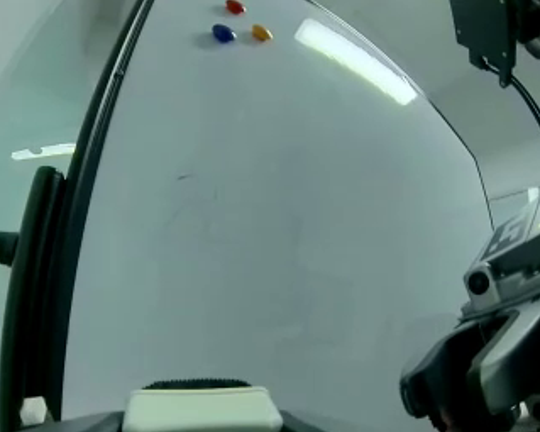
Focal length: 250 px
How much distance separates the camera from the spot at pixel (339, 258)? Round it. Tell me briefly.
Close to 27 cm.

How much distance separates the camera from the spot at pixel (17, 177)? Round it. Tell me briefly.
Close to 68 cm.

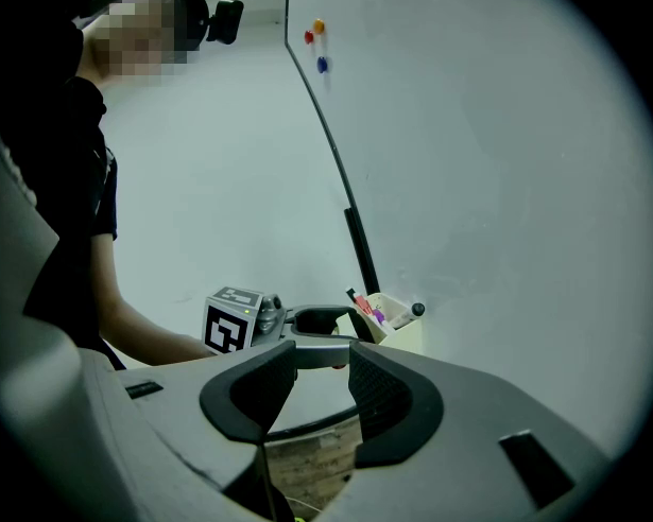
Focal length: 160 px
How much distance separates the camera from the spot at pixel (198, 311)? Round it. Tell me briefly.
Close to 61 cm.

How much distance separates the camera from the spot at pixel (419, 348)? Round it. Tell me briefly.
Close to 18 cm.

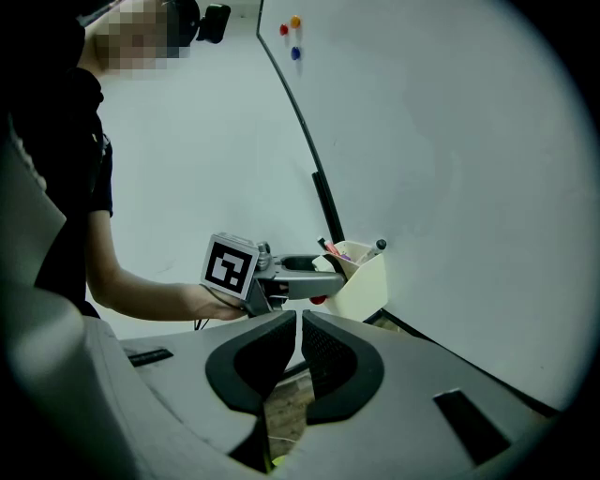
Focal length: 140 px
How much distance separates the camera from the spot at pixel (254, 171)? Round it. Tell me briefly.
Close to 67 cm.

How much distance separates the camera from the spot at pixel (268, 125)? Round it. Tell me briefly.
Close to 67 cm.

